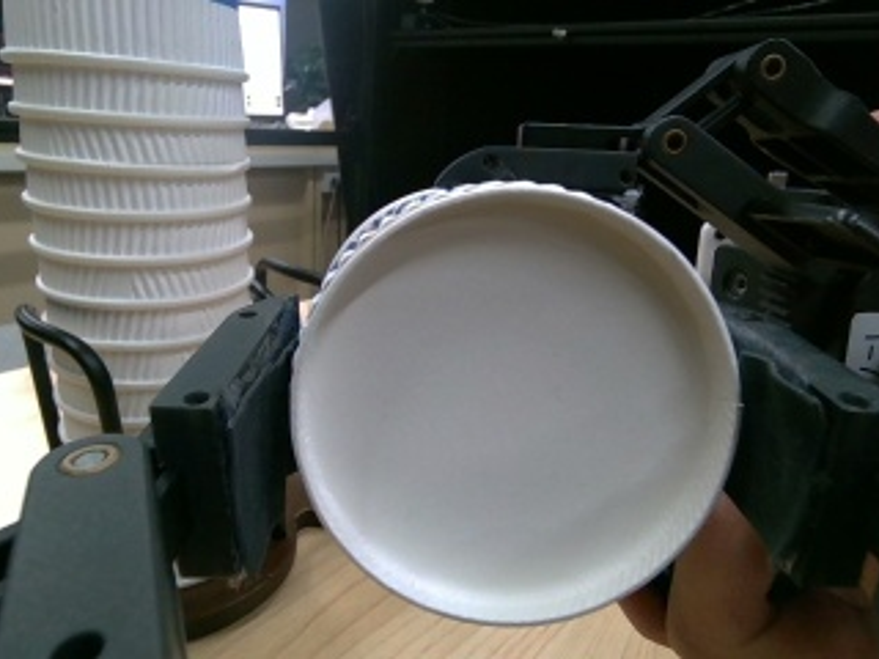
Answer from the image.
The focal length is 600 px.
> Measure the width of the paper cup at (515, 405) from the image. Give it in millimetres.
~62 millimetres
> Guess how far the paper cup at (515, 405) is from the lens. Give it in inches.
~3.4 inches
